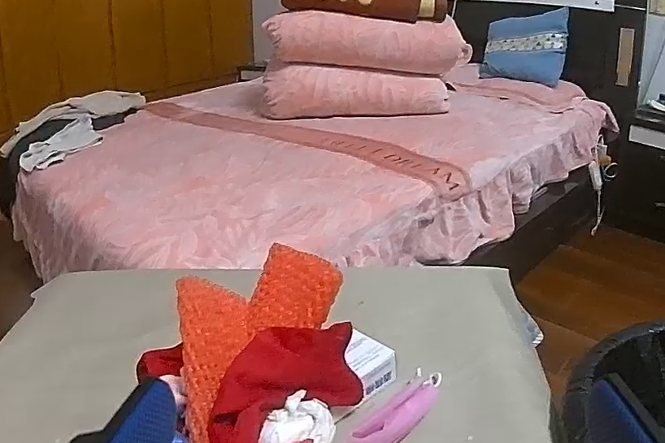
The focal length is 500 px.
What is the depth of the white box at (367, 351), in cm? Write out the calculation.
Actual size ≈ 5.4 cm
Edges: (357, 330), (384, 386)
Size in the image = √((384 - 357)² + (386 - 330)²) = 62 px
Depth = focal length · actual size / size in the image = 500 · 5.4 / 62 = 43.5 cm
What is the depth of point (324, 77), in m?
1.49
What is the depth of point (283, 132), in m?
1.38
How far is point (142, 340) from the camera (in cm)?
46.4
